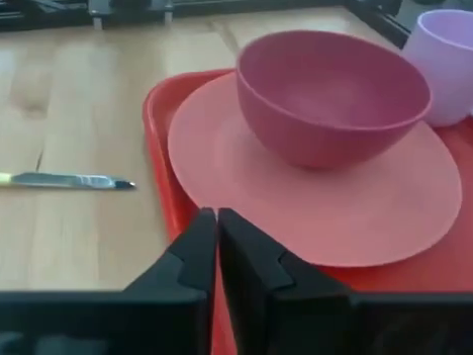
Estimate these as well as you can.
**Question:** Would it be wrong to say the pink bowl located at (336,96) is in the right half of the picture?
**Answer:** no

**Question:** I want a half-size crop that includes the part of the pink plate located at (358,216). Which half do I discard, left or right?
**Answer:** left

